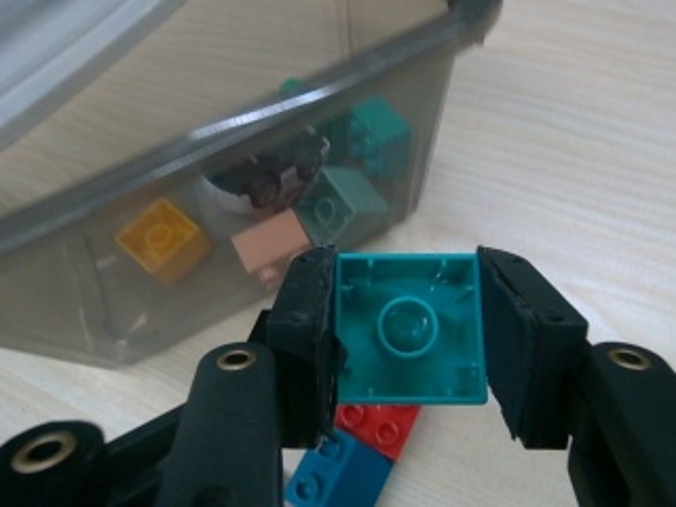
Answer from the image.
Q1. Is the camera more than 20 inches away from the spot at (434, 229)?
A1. no

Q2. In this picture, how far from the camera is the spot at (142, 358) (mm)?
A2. around 231 millimeters

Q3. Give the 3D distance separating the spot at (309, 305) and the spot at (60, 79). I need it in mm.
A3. around 346 millimeters

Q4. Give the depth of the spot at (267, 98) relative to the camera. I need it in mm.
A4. around 128 millimeters

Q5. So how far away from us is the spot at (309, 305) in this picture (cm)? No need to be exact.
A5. around 8 centimeters

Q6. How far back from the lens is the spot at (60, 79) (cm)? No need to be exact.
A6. around 33 centimeters

